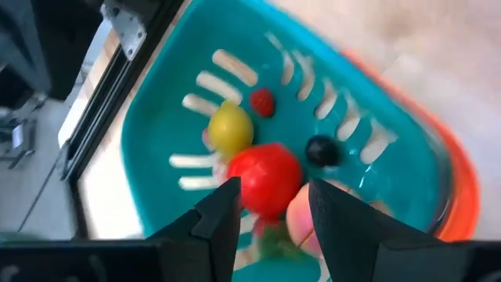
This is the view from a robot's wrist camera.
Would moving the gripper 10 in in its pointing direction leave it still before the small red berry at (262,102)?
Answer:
no
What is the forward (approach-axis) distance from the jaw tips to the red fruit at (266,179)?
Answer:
Looks like 7.7 cm.
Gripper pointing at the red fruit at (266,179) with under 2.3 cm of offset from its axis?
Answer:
no
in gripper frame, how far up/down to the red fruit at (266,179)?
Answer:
The gripper should go 3.7 cm down.
